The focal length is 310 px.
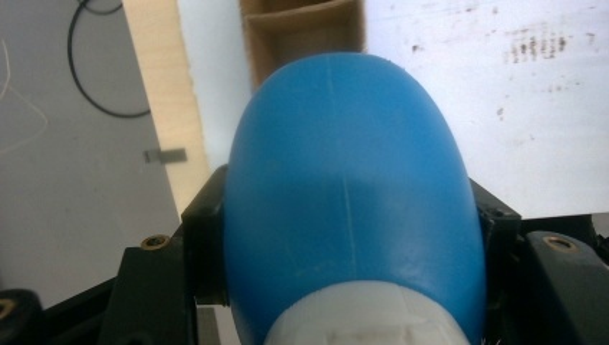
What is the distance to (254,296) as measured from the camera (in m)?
0.067

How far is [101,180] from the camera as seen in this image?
1.208 meters

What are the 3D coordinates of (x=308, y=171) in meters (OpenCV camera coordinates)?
(0.001, 0.000, 0.071)

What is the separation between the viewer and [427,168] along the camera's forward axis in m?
0.072

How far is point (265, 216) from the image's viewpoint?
7.0 cm

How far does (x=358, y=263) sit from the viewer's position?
62 mm

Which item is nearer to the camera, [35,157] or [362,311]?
[362,311]

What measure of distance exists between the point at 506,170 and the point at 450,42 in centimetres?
19.5

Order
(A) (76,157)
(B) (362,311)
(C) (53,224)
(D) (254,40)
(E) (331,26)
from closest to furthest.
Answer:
(B) (362,311) → (D) (254,40) → (E) (331,26) → (A) (76,157) → (C) (53,224)

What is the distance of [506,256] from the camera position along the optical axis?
7.6cm

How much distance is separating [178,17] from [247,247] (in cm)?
45.8

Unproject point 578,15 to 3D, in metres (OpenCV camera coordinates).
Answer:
(0.335, -0.193, 0.380)

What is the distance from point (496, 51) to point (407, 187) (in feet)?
1.403

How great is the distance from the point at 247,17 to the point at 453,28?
0.914 ft

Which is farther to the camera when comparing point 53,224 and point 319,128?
point 53,224

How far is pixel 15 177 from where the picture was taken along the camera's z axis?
1.231 metres

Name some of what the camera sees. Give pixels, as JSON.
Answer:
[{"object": "white cap", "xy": [365, 318]}]

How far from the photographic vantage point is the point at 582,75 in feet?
1.307
